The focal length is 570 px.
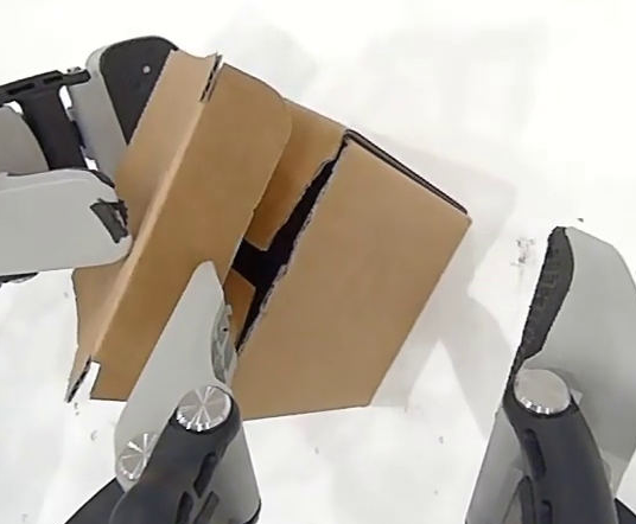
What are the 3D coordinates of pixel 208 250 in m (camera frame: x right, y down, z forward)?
(-0.029, -0.003, 0.142)

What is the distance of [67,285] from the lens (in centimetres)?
33.9

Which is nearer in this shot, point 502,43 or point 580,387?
point 580,387

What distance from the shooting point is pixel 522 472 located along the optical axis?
0.241ft

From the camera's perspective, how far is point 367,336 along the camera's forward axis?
7.54 inches

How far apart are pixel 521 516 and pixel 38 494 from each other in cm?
32.5

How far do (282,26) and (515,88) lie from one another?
124 millimetres

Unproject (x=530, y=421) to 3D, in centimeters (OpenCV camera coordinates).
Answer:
(2.8, 2.2, 7.6)

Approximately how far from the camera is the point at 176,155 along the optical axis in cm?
13.0

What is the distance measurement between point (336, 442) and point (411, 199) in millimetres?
102

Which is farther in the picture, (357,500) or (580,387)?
(357,500)

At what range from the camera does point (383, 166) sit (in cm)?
15.5

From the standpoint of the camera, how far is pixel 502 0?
8.00 inches

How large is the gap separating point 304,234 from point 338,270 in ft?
0.070

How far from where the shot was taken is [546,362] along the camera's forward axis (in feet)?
0.271

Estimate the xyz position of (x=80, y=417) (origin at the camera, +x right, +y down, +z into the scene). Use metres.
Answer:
(-0.128, 0.082, 0.313)

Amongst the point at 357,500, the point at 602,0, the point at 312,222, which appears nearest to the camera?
the point at 312,222

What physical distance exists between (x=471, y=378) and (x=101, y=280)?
0.118 m

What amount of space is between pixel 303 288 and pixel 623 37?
0.439 feet

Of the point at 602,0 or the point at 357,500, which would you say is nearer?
the point at 602,0

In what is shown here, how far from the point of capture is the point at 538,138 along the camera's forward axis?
188mm

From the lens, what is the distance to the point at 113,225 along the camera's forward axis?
0.128 metres

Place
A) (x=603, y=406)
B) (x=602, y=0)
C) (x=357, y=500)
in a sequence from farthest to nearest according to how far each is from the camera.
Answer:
1. (x=357, y=500)
2. (x=602, y=0)
3. (x=603, y=406)
